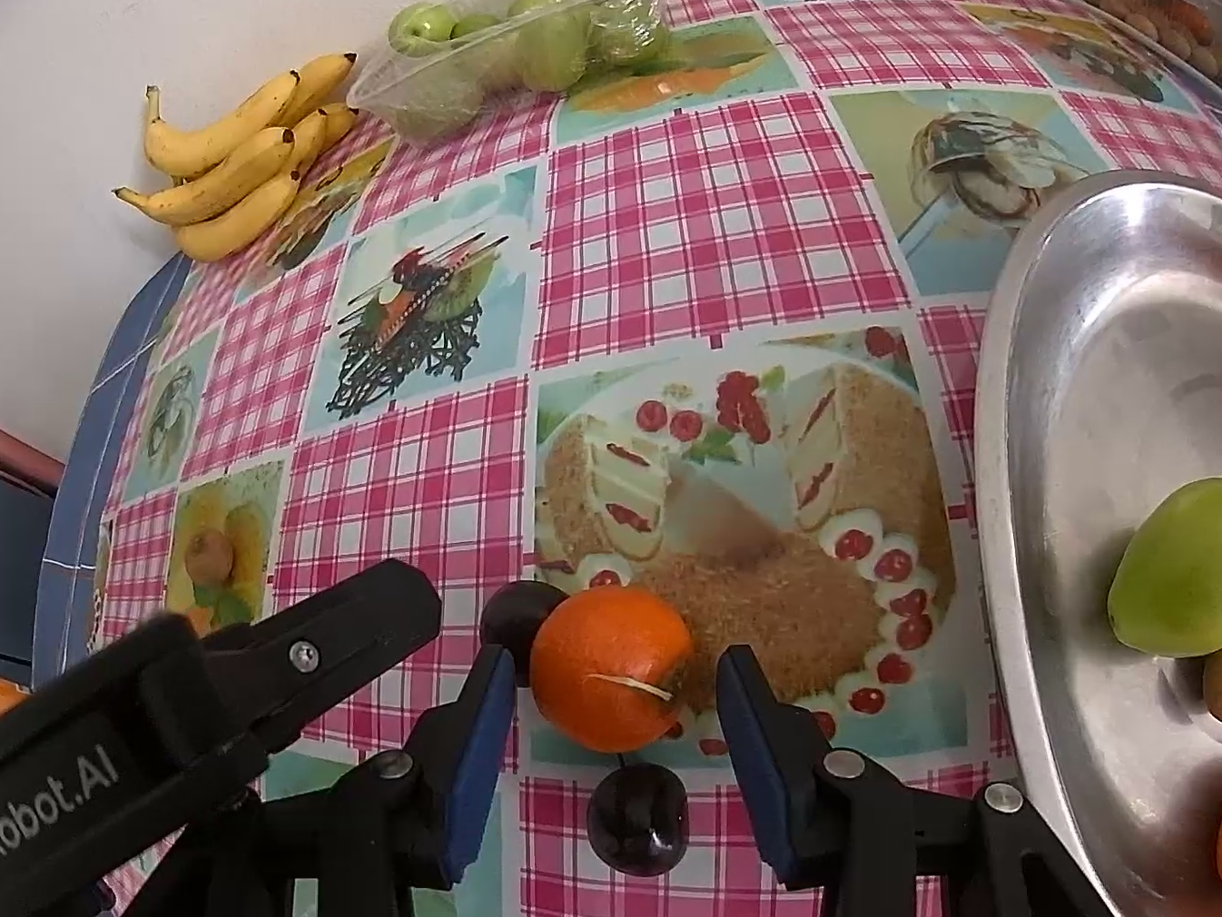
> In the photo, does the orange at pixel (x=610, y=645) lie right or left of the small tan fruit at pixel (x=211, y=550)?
right
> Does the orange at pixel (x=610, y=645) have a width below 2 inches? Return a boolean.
true
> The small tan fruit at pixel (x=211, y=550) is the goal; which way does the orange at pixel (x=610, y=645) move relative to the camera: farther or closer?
farther
